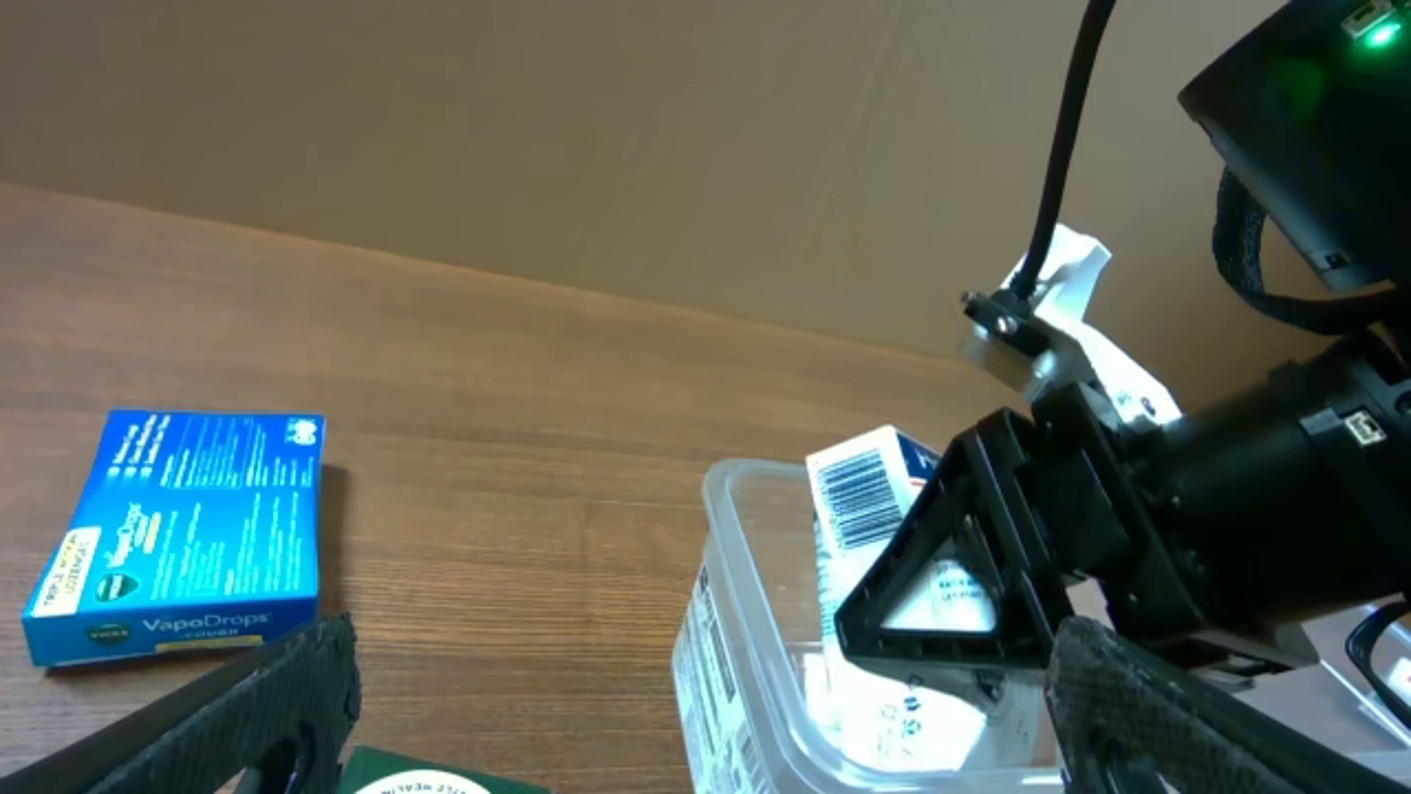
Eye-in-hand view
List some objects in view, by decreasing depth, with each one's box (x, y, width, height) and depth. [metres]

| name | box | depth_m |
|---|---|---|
| clear plastic container | [672, 461, 739, 333] | 0.260 |
| blue box | [22, 410, 304, 256] | 0.258 |

